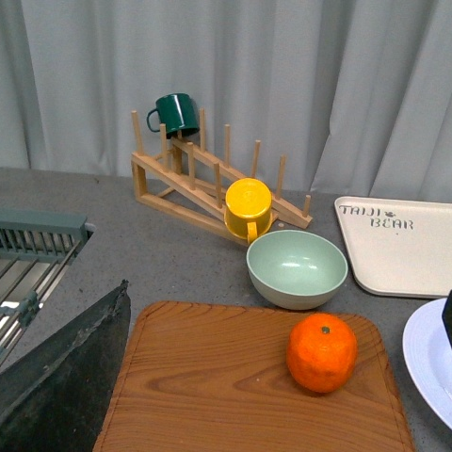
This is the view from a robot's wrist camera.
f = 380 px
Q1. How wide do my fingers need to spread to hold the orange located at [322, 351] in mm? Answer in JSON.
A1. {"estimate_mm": 69}

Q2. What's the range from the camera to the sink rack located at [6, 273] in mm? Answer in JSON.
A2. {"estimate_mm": 641}

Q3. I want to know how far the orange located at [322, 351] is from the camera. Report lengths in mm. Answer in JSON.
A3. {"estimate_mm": 364}

